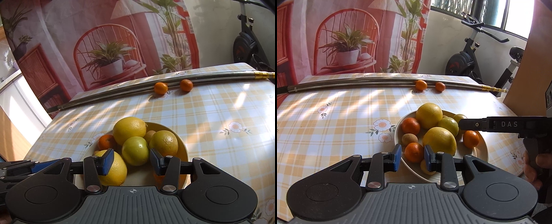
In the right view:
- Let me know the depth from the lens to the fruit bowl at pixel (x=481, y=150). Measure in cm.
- It's 24.3cm away.
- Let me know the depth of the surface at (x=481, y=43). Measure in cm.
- It's 117.4cm away.
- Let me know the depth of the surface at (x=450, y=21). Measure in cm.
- It's 121.4cm away.
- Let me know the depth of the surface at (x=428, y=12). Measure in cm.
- It's 83.2cm away.
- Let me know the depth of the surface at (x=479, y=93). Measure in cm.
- It's 52.3cm away.
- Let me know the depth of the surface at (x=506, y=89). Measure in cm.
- It's 62.4cm away.
